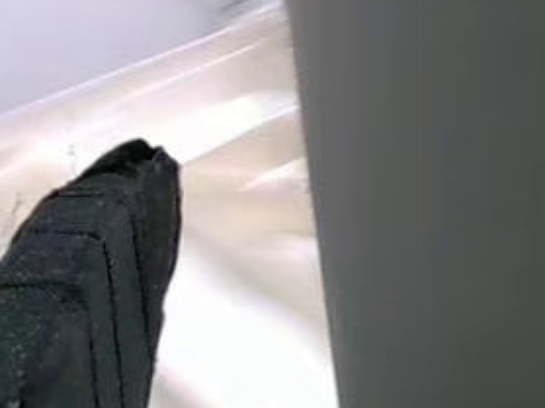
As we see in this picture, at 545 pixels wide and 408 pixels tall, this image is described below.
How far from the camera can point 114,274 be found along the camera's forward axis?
7.9 cm

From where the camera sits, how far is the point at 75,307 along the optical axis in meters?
0.070

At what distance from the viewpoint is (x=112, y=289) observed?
7.8cm

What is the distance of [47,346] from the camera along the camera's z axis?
0.215 feet

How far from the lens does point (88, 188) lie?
9.1 cm

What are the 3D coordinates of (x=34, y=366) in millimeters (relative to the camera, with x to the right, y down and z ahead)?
(-18, 12, 64)

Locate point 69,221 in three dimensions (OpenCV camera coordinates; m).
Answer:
(-0.021, 0.002, 0.083)

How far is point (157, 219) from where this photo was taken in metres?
0.095

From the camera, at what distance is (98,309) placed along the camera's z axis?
0.075 metres

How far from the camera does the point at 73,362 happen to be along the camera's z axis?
0.069 metres

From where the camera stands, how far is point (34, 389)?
6.3 cm
